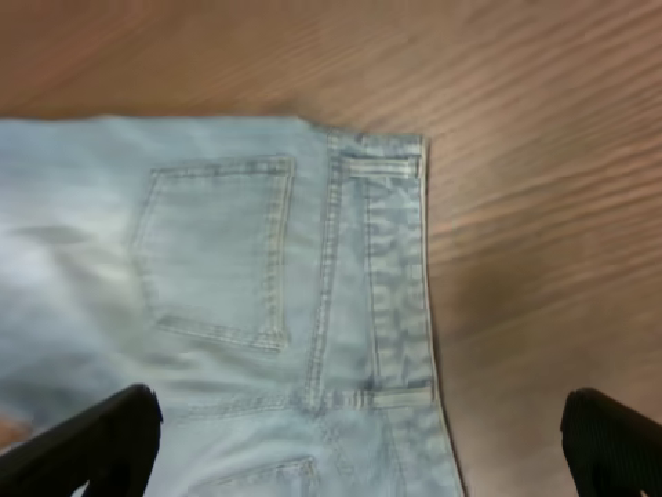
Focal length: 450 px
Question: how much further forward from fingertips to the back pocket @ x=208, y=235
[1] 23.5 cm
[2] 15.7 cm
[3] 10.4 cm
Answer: [1] 23.5 cm

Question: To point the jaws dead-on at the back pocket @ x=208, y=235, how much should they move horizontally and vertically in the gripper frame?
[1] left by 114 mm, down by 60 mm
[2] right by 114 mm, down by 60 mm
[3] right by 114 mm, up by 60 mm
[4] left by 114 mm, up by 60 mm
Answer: [1] left by 114 mm, down by 60 mm

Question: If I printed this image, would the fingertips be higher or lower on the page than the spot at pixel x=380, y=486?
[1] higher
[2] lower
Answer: [1] higher

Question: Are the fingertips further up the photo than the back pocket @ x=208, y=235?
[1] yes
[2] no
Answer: [2] no

